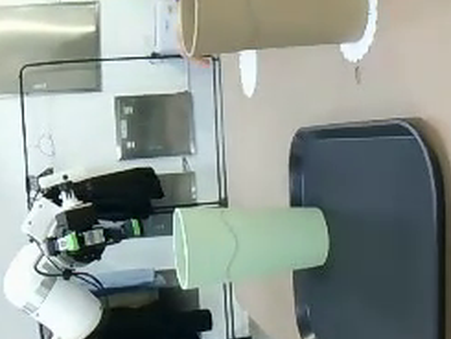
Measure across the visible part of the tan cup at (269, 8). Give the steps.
Physical size ≈ 16.6 cm
Endpoints: (181, 8), (367, 8)
Apparent size = 367 − 181 = 186 px
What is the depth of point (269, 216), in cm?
70.1
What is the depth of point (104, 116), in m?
4.16
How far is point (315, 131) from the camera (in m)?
0.69
